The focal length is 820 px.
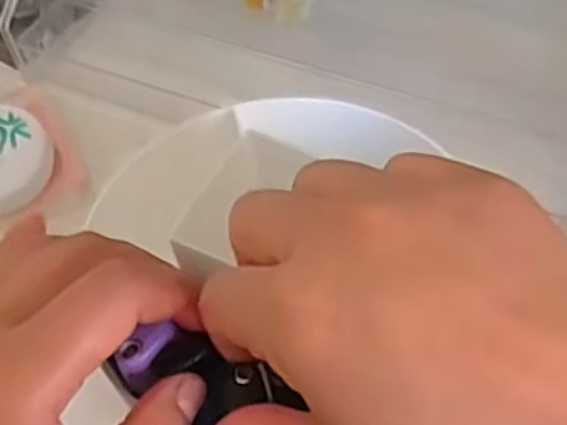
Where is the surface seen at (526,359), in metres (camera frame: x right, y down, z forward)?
(0.052, 0.032, 0.172)

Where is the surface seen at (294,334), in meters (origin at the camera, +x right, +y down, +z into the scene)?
(0.003, 0.028, 0.184)

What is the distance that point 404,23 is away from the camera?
495 millimetres

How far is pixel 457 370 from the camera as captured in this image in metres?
0.17

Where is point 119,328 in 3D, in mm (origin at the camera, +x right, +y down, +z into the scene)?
(-44, 32, 222)

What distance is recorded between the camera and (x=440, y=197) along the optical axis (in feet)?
0.65

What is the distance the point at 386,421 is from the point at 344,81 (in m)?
0.33

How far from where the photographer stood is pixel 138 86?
477 millimetres

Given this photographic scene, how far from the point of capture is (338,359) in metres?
0.18

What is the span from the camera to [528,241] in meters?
0.19

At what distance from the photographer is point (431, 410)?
171 mm

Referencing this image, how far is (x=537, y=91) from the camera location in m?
0.47

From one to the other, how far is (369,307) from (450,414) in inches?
1.13

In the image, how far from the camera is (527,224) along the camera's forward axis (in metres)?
0.19
